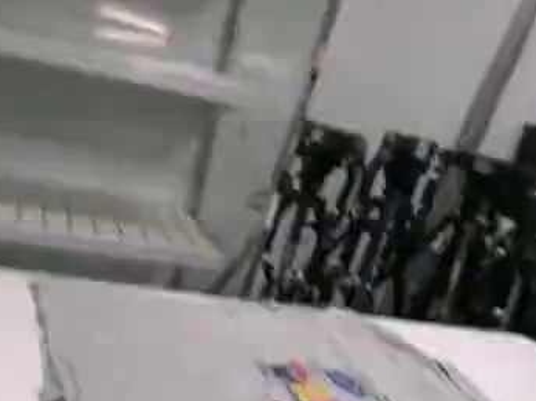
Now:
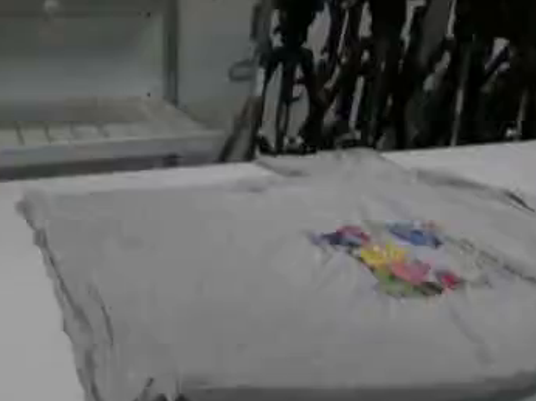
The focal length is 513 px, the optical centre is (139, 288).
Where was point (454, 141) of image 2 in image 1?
[446, 306]
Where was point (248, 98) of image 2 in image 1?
[259, 229]
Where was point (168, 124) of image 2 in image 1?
[181, 236]
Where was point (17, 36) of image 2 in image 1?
[66, 128]
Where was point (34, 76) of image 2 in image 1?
[72, 165]
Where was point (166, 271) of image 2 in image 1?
[127, 395]
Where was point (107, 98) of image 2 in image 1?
[134, 197]
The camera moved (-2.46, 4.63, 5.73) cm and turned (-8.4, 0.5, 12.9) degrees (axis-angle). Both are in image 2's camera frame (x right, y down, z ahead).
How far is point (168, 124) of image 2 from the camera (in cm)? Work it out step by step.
In image 1: (181, 236)
Lens distortion: small
With the camera's turn undone = (181, 236) rotated by (8.4, -0.5, -12.9) degrees = (156, 151)
Shift in y = 151 - 124 = 27 px
Pixels from centre = 151 - 288 = -137 px
Depth = (focal length * move down - pixels from centre * move ahead) / shift = (513 * 4.63 - (-137) * 5.73) / 27 = (2375.19 - (-785.01)) / 27 = 3160.2 / 27 = 117.0 cm
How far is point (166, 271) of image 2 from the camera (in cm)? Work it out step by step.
In image 1: (127, 395)
Lens distortion: small
With the camera's turn undone = (127, 395) rotated by (8.4, -0.5, -12.9) degrees = (138, 319)
Shift in y = 319 - 271 = 48 px
Pixels from centre = 319 - 288 = 31 px
Depth = (focal length * move down - pixels from centre * move ahead) / shift = (513 * 4.63 - 31 * 5.73) / 48 = (2375.19 - 177.63) / 48 = 2197.56 / 48 = 45.8 cm
